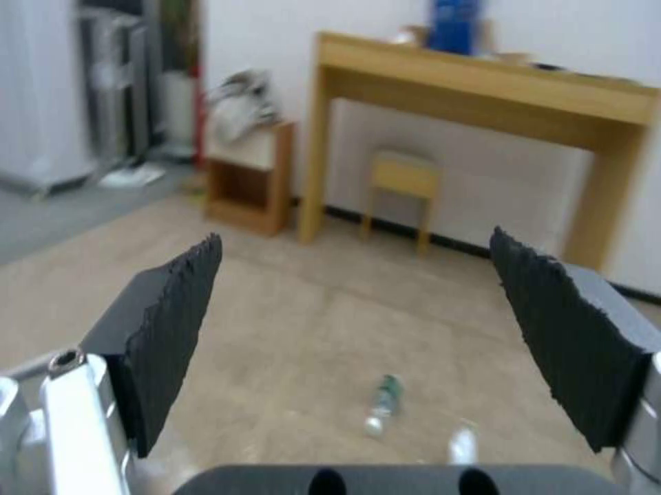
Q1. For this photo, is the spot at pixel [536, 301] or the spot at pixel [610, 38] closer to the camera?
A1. The spot at pixel [536, 301] sits closer.

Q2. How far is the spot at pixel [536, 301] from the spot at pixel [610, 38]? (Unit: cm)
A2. It's about 156.3 cm.

